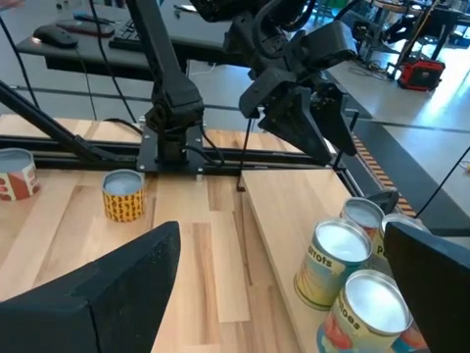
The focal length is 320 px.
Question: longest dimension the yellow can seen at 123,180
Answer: 8.5 centimetres

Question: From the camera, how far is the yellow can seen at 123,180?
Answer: 51.4 centimetres

